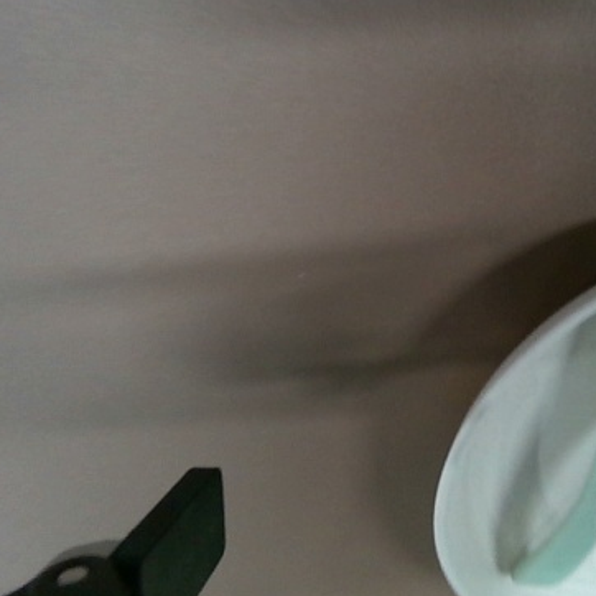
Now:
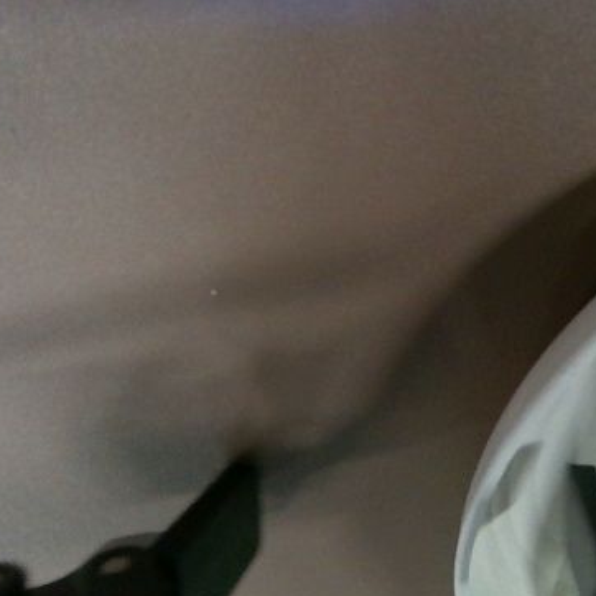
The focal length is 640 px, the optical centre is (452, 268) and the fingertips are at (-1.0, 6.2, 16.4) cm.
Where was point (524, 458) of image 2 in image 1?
[495, 427]
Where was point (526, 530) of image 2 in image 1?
[492, 495]
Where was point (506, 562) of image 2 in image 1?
[476, 521]
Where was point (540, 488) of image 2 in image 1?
[510, 457]
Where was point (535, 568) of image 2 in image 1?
[498, 529]
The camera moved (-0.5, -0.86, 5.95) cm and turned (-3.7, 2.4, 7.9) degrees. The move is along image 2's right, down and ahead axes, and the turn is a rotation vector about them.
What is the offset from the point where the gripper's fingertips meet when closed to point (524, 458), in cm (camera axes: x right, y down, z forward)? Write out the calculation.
In image 1: (495, 427)
Lens distortion: small
Without the rotation = (495, 427) rotated by (3.7, -2.4, -7.9) degrees = (486, 378)
Disparity in y = 378 - 458 = -80 px
Pixels from centre = 378 - 268 = 110 px
Depth = (focal length * move down - pixels from centre * move ahead) / disparity = (640 * (-0.86) - 110 * 5.95) / (-80) = (-550.4 - 654.5) / (-80) = -1204.9 / (-80) = 15.1 cm
Right of the camera = (x - centre x) * depth / focal length = (524 - 452) * 15.1 / 640 = 1.7 cm
Down from the camera = (y - centre y) * depth / focal length = (458 - 268) * 15.1 / 640 = 4.5 cm
Offset = (right, down, depth) - fingertips = (1.7, 4.5, 15.1) - (-1.0, 6.2, 16.4) = (2.7, -1.7, -1.3) cm
If I closed now, would that point be between the fingertips? no
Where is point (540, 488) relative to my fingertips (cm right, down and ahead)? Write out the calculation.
In image 1: (510, 457)
Lens distortion: small
Without the rotation = (510, 457) rotated by (3.7, -2.4, -7.9) degrees = (504, 405)
Disparity in y = 405 - 488 = -83 px
Pixels from centre = 405 - 268 = 137 px
Depth = (focal length * move down - pixels from centre * move ahead) / disparity = (640 * (-0.86) - 137 * 5.95) / (-83) = (-550.4 - 815.15) / (-83) = -1365.55 / (-83) = 16.5 cm
Right of the camera = (x - centre x) * depth / focal length = (540 - 452) * 16.5 / 640 = 2.3 cm
Down from the camera = (y - centre y) * depth / focal length = (488 - 268) * 16.5 / 640 = 5.7 cm
Offset = (right, down, depth) - fingertips = (2.3, 5.7, 16.5) - (-1.0, 6.2, 16.4) = (3.3, -0.5, 0.1) cm
If I closed now, would that point be between the fingertips? maybe
